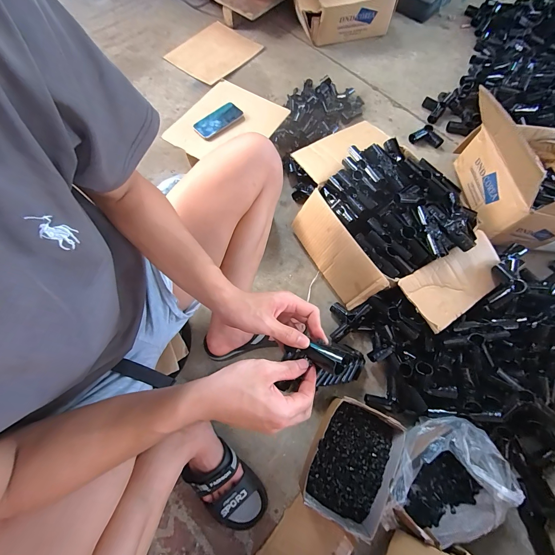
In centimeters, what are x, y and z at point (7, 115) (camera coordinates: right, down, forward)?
(-18.0, -10.8, 19.1)

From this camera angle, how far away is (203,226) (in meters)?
0.524

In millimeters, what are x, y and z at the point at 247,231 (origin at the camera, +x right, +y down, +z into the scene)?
(-59, -90, 568)

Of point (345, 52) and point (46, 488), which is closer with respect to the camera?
point (46, 488)

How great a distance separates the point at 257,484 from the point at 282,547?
0.431 ft

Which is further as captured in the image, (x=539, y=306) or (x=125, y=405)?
(x=539, y=306)

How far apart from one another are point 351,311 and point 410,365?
172 mm

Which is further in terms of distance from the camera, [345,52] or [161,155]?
[345,52]

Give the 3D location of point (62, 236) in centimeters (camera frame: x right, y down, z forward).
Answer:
(-20.3, -3.9, 27.1)

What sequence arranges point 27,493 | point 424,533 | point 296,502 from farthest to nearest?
point 296,502 > point 424,533 > point 27,493

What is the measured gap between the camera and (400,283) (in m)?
0.649

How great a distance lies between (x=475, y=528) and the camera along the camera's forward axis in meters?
0.547

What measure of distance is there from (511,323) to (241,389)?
652mm

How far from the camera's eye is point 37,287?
0.791 ft

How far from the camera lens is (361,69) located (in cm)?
110.2

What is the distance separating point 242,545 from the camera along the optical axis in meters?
0.585

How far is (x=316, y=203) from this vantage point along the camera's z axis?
740 mm

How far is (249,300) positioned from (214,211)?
0.223m

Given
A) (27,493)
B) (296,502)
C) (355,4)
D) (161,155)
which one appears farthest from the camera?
(355,4)

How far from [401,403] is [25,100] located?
75.8cm

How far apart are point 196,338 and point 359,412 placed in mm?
421

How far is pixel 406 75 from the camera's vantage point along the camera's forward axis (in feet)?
3.554

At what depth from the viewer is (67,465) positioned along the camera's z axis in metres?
0.287
